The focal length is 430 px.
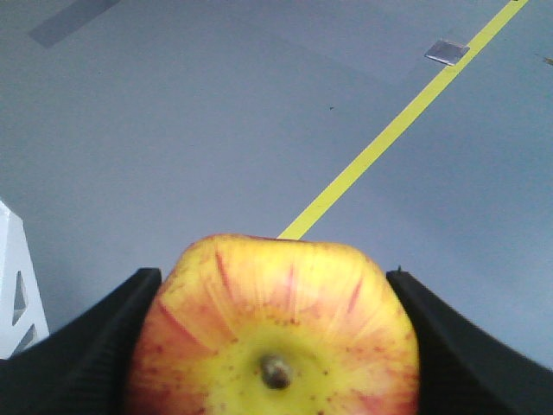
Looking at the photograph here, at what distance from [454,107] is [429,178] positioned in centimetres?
29.7

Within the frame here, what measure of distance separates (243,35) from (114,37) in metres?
0.619

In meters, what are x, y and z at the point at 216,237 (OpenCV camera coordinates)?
(-0.015, 0.011, 0.104)

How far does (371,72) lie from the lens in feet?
5.118

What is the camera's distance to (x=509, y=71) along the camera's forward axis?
4.725 feet

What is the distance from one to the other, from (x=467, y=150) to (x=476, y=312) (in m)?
0.497

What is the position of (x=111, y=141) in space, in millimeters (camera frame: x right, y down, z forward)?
(-607, -184, 1580)

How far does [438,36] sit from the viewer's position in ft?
5.258

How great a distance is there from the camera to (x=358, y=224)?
1.213 m

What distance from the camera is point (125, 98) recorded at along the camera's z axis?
5.599 ft

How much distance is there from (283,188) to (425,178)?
0.420m

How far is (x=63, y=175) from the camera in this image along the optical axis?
151.9 cm

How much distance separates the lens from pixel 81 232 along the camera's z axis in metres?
1.363

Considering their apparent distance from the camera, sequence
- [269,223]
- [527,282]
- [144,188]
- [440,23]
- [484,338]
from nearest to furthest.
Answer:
[484,338] → [527,282] → [269,223] → [144,188] → [440,23]

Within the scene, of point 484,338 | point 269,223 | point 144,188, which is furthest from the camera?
point 144,188

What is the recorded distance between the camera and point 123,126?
1616 mm

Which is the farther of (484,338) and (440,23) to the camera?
(440,23)

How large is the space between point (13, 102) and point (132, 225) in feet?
3.072

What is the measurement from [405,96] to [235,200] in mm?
677

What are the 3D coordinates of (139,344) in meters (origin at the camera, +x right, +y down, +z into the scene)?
(-0.029, 0.033, 0.091)

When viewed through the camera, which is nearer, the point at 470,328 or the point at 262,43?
the point at 470,328

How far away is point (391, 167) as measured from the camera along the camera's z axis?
130.4cm

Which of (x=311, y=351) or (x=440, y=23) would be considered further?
(x=440, y=23)
